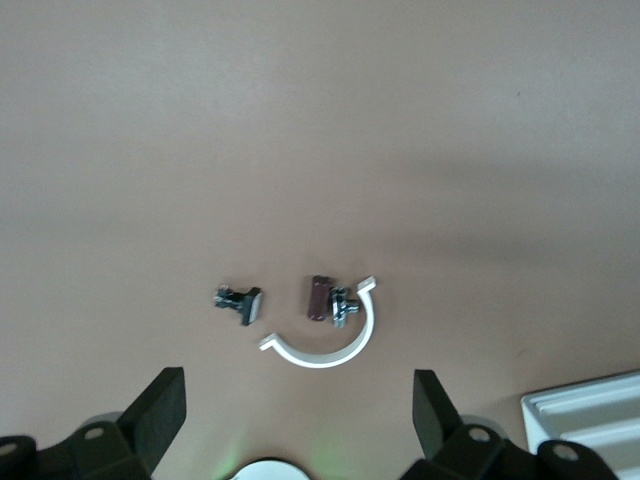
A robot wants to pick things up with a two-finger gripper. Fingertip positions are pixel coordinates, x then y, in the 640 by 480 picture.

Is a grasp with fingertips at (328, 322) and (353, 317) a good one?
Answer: Yes

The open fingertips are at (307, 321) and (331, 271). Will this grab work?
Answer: Yes

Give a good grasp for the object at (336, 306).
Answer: [[313, 323], [347, 283]]

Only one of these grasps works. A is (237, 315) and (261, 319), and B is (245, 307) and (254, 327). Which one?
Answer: A

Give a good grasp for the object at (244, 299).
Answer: [[237, 286], [238, 324]]

